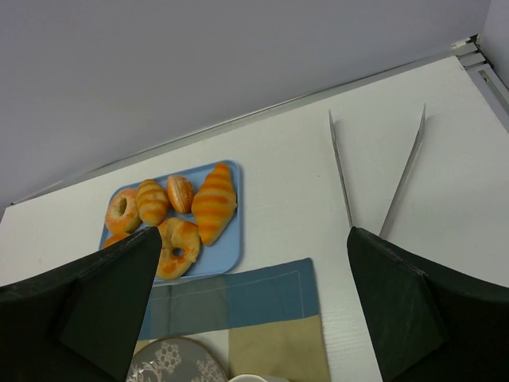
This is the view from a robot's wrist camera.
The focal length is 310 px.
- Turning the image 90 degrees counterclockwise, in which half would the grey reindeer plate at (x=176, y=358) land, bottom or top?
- Bottom
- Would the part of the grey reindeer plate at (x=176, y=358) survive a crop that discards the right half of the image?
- Yes
